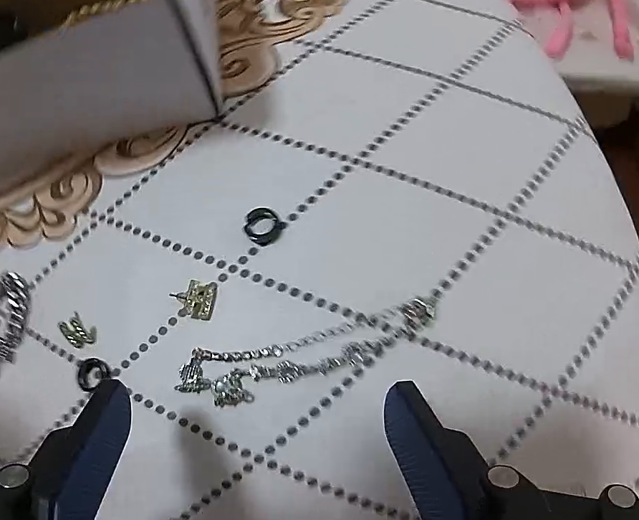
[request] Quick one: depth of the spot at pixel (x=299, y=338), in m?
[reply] 0.149 m
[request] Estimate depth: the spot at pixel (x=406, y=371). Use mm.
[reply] 144 mm
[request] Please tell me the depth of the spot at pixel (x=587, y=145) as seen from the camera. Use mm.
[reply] 170 mm
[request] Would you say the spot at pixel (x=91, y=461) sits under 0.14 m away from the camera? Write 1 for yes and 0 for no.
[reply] 1
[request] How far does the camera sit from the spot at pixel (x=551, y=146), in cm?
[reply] 17.0 cm
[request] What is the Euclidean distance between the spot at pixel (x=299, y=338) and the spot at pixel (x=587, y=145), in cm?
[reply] 15.3 cm
